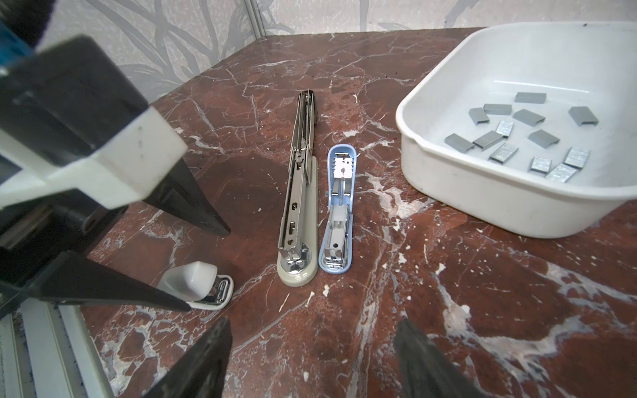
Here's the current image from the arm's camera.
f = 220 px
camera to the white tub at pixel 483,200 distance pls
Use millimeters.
around 168 mm
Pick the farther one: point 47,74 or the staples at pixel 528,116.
the staples at pixel 528,116
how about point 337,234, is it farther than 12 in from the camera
no
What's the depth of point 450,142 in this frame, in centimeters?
around 25.0 cm
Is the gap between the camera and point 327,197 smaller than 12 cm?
no
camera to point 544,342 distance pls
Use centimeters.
around 13.7 cm
